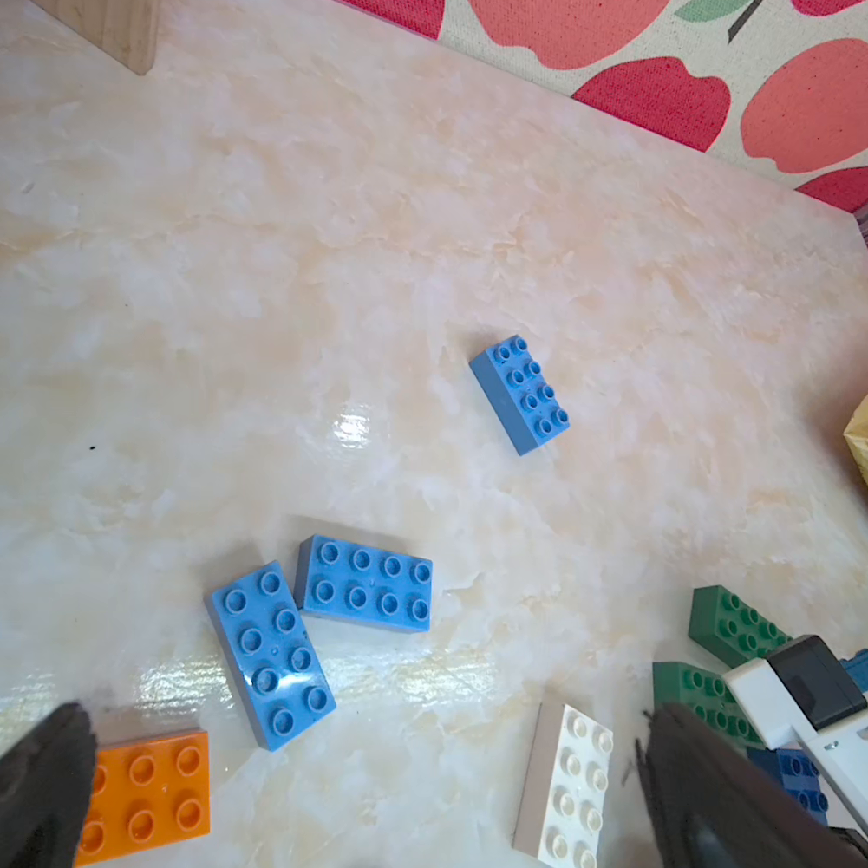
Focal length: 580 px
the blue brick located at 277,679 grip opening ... 0.03 m
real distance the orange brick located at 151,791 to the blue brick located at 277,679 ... 0.06 m
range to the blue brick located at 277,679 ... 0.24 m
